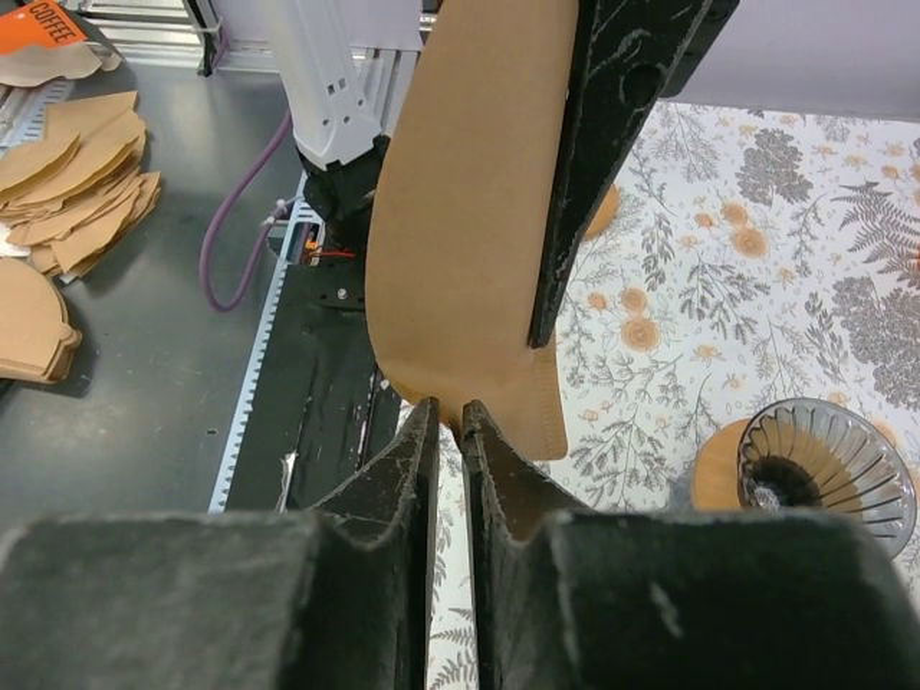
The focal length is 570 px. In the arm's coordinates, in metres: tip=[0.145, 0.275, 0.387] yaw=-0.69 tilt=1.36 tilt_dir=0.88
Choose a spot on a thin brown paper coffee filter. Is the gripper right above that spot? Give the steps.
Thin brown paper coffee filter: at (462, 201)
Where the gripper would land: (444, 568)
Error right in the image ≈ 0.002 m
Error up in the image ≈ 0.030 m
Image right, in the arm's axes = (cos(yaw), sin(yaw)) = (cos(-0.69), sin(-0.69)) = (0.771, -0.637)
Image up, in the arm's axes = (-sin(yaw), cos(yaw)) = (0.637, 0.771)
Move = error right × image right + error up × image up = 0.002 × (0.771, -0.637) + 0.030 × (0.637, 0.771) = (0.021, 0.022) m
Target = tip + move = (0.145, 0.275) + (0.021, 0.022) = (0.166, 0.297) m
Distance to move = √(0.021² + 0.022²) = 0.030 m
Lined up (within 0.02 m)? 0.030 ≥ 0.02, so no
